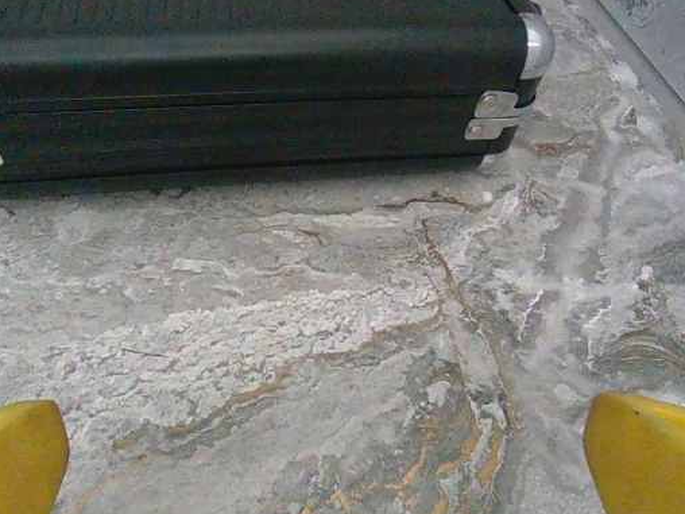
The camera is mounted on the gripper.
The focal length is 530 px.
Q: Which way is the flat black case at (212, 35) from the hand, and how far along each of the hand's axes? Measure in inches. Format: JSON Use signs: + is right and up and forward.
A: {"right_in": -1.3, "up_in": 2.2, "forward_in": 3.7}
